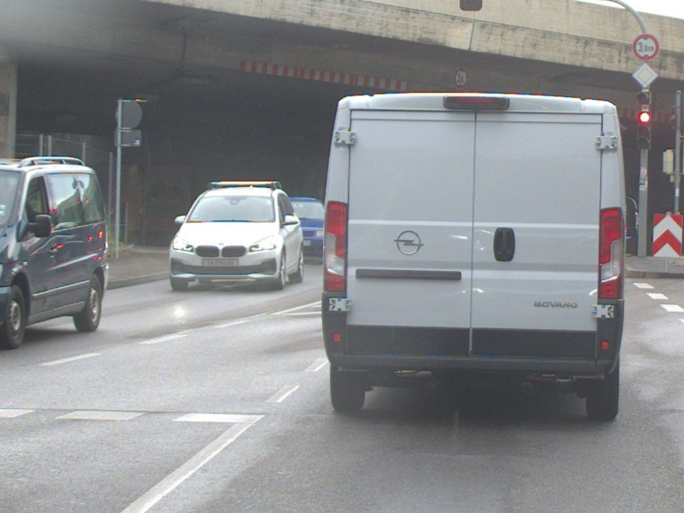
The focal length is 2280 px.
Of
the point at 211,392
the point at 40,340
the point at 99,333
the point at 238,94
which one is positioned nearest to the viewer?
the point at 211,392

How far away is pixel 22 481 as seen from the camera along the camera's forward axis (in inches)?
489

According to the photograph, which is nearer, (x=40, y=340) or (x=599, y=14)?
(x=40, y=340)

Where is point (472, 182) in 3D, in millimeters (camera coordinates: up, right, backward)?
(483, 858, -15005)

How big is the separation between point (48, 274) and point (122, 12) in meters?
31.1

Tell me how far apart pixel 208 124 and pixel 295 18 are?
25099 millimetres

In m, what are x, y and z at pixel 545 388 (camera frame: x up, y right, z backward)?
(-0.91, 1.41, -15.78)

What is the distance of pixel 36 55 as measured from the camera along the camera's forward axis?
2069 inches

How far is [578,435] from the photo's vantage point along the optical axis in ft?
50.0

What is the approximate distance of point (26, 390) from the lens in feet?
57.8

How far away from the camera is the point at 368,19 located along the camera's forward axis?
181ft

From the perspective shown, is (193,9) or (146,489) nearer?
(146,489)

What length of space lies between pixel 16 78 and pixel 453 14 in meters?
11.5

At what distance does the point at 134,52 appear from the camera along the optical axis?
5339 cm

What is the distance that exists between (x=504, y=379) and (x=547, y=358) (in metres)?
0.31

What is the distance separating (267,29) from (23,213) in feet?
107

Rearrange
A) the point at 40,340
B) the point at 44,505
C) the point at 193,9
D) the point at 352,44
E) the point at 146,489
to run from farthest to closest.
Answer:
the point at 352,44, the point at 193,9, the point at 40,340, the point at 146,489, the point at 44,505

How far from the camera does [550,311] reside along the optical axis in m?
14.9

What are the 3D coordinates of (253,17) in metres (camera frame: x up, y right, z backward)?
(5.61, -2.10, -53.98)

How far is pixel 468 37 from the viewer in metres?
57.5

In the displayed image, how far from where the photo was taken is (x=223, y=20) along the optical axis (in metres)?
54.1

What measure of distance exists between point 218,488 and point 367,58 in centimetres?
4688
